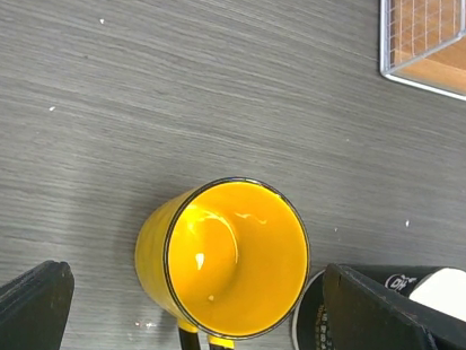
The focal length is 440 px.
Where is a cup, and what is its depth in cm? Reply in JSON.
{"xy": [221, 253], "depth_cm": 32.0}
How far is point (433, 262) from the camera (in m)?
0.409
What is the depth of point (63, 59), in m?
0.293
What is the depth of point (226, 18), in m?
0.341
